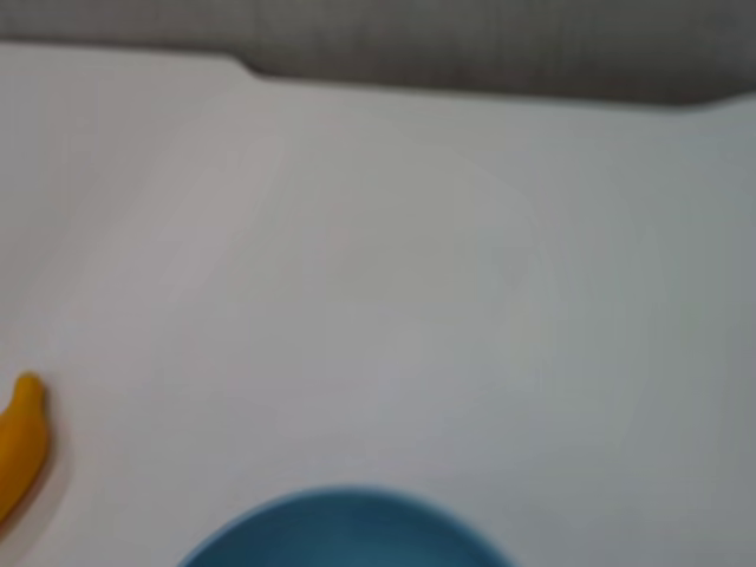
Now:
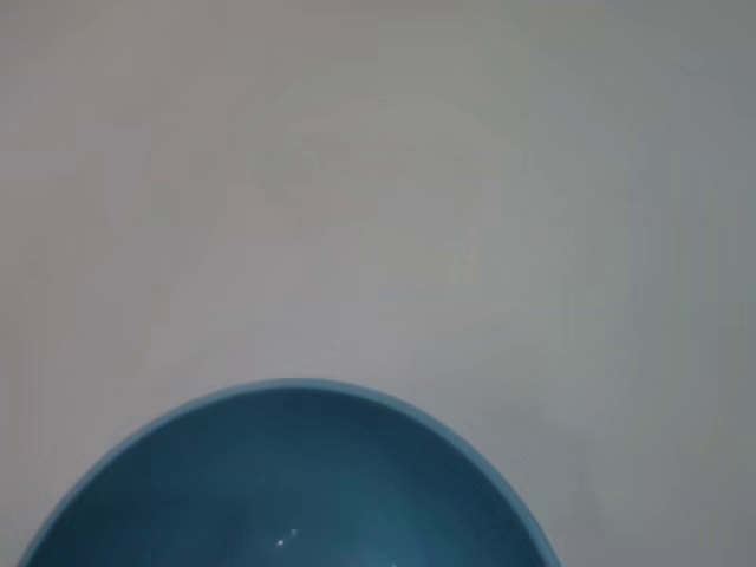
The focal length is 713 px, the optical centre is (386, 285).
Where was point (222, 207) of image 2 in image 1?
[311, 341]
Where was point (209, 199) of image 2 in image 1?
[300, 334]
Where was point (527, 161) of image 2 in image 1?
[576, 290]
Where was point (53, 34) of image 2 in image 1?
[165, 195]
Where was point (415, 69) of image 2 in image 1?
[472, 210]
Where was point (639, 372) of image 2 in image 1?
[689, 485]
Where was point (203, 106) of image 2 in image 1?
[292, 253]
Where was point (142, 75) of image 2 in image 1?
[240, 227]
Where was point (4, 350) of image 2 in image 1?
[134, 474]
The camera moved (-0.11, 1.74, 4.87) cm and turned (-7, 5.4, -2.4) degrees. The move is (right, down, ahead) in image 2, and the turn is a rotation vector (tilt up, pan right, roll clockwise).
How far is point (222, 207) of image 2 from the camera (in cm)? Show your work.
In image 1: (311, 341)
Lens distortion: small
Without the rotation = (311, 341) rotated by (7, -5.4, 2.4) degrees = (242, 249)
Parallax in y = 249 − 207 = 42 px
Pixels from centre = 249 − 285 = -36 px
Depth = (focal length × move down − pixels from centre × move ahead) ÷ parallax = (713 × 1.74 − (-36) × 4.87) ÷ 42 = (1240.62 − (-175.32)) ÷ 42 = 1415.94 ÷ 42 = 33.7 cm
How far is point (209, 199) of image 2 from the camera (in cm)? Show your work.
In image 1: (300, 334)
Lens distortion: small
Without the rotation = (300, 334) rotated by (7, -5.4, 2.4) degrees = (231, 242)
Parallax in y = 242 − 199 = 43 px
Pixels from centre = 242 − 285 = -43 px
Depth = (focal length × move down − pixels from centre × move ahead) ÷ parallax = (713 × 1.74 − (-43) × 4.87) ÷ 43 = (1240.62 − (-209.41)) ÷ 43 = 1450.03 ÷ 43 = 33.7 cm
